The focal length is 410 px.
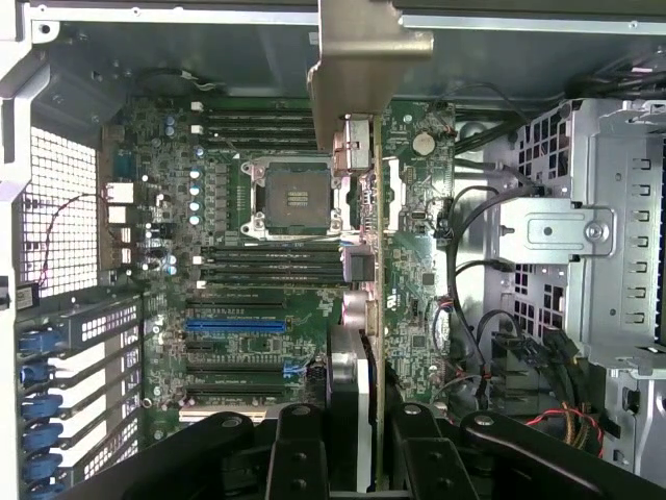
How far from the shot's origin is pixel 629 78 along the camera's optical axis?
0.289 metres

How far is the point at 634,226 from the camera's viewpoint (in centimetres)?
29.9

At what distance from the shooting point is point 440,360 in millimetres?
381

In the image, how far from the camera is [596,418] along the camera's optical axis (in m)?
0.300

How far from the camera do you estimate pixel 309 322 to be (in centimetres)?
37.7

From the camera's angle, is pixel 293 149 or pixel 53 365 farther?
pixel 293 149

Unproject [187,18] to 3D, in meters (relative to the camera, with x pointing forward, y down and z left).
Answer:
(0.221, -0.129, 0.079)

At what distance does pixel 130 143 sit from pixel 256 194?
0.121 m

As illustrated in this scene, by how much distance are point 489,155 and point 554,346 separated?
0.610ft

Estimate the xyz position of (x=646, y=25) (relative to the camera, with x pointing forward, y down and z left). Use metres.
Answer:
(0.235, -0.132, -0.182)

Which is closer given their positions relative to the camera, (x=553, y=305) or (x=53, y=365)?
(x=53, y=365)

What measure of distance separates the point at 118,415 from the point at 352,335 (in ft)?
0.960

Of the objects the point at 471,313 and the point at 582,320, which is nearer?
the point at 582,320

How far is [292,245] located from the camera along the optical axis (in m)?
0.373

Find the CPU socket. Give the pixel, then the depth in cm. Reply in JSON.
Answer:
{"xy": [286, 192], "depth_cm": 37.0}

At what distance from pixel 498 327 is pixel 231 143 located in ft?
0.981

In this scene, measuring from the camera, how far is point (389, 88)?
0.342ft

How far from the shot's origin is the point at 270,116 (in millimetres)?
368

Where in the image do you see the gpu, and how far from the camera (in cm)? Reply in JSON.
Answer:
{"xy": [366, 314], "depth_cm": 13.1}
